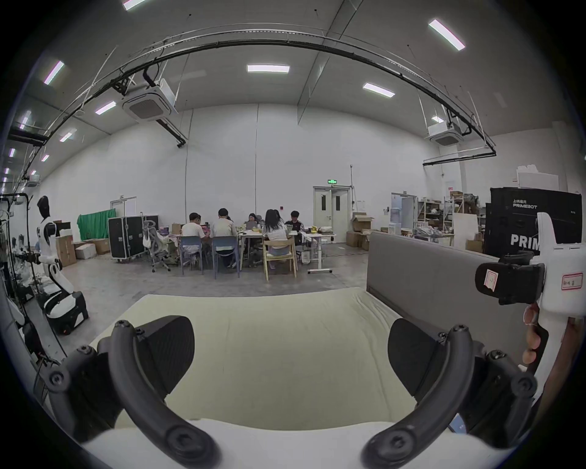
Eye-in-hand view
Going straight from the surface at (218, 202) to the surface at (434, 217) covers 9.8m.
Between the surface at (218, 202) and the surface at (375, 291), the object deeper in the scene is the surface at (218, 202).
As for the surface at (434, 217) and the surface at (360, 279), the farther away is the surface at (434, 217).
The distance from the camera to the surface at (330, 84) is 4.2m.
The scene depth at the surface at (342, 97) is 4.9m.
As the crow flies, the surface at (330, 84) to the surface at (360, 279) is 5.9m.
The camera is separated from the surface at (245, 170) by 5.6m.
